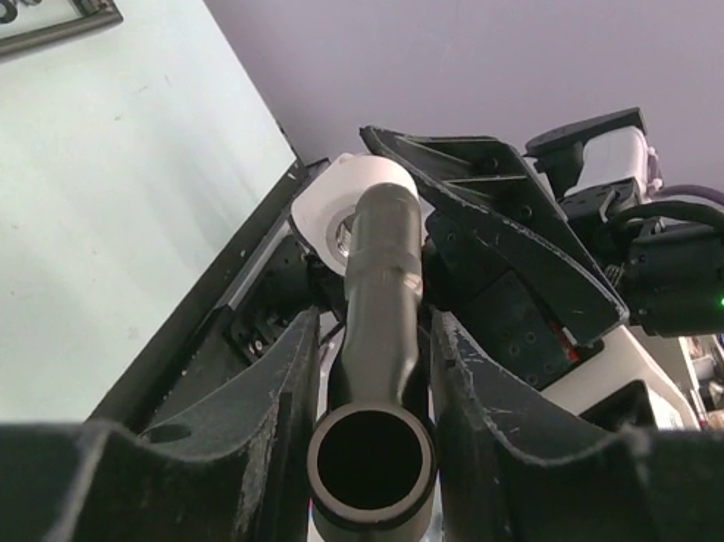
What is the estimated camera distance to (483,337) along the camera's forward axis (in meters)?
0.265

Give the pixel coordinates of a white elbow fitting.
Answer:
(348, 199)

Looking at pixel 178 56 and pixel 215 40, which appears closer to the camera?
pixel 178 56

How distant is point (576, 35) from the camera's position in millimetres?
719

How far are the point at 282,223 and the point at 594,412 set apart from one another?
0.543m

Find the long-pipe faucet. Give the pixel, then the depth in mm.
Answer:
[33,38], 450 mm

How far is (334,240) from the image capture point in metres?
0.226

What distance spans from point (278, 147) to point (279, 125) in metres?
0.054

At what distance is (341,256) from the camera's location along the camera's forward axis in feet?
0.763

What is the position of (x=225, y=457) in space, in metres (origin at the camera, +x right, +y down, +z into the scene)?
(-0.013, 0.018, 0.055)

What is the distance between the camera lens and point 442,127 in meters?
0.827

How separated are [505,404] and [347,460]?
0.034 meters

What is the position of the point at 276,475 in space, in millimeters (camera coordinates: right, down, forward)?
(-11, 26, 73)

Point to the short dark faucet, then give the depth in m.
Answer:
(384, 282), 0.138 m

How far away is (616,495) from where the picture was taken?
34 millimetres

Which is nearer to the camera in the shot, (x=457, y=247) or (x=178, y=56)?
(x=457, y=247)

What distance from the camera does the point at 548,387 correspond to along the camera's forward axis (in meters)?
0.254

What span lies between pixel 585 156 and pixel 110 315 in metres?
0.435

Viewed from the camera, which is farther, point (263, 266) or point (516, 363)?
point (263, 266)

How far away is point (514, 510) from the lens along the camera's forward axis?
0.176ft
